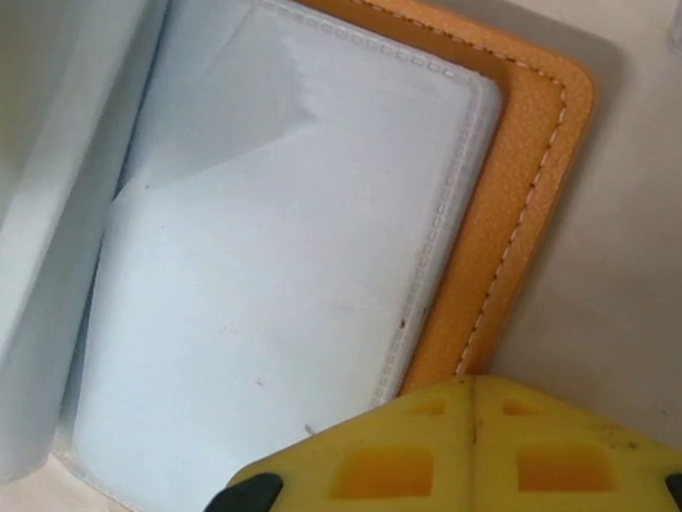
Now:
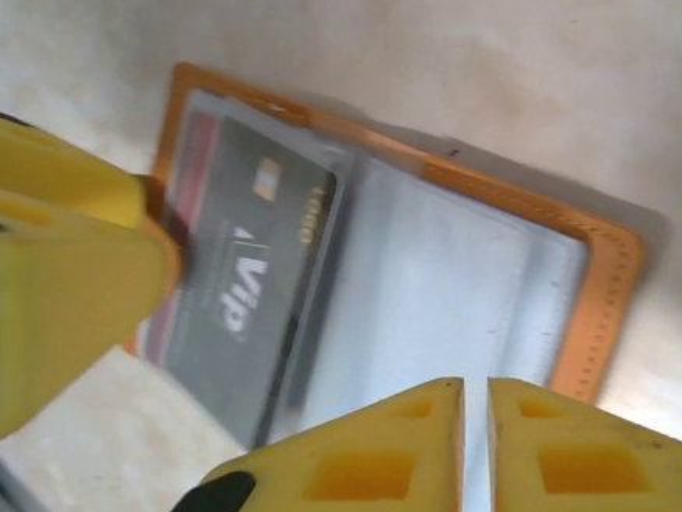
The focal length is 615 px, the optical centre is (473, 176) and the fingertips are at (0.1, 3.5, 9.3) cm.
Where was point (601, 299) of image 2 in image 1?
[524, 175]
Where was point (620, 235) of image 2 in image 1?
[557, 71]
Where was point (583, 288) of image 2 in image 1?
[490, 155]
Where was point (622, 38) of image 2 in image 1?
out of view
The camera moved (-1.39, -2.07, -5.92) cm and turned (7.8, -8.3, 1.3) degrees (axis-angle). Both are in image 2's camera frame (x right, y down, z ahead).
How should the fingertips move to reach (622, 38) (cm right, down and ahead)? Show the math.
Match in image 1: out of view, so can't triangulate
Depth by eye ≈ 14.0 cm
Right of the camera = (x - centre x) × depth / focal length = (622 - 473) × 14.0 / 615 = 3.4 cm
Down from the camera = (y - centre y) × depth / focal length = (38 - 176) × 14.0 / 615 = -3.1 cm
From the fingertips = (right, down, depth) - fingertips = (3.4, -3.1, 14.0) - (0.1, 3.5, 9.3) = (3.3, -6.6, 4.7) cm
If I closed now, would that point be between the fingertips? no
